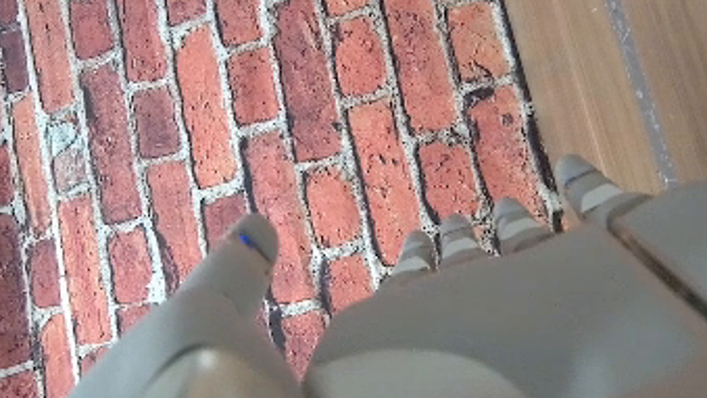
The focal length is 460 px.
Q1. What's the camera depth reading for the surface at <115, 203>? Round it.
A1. around 24 inches

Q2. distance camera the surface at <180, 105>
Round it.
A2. around 23 inches

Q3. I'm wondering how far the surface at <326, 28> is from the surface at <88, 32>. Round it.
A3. around 13 inches

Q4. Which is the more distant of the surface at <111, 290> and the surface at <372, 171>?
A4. the surface at <111, 290>

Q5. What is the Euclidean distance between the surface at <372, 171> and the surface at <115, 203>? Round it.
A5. around 13 inches

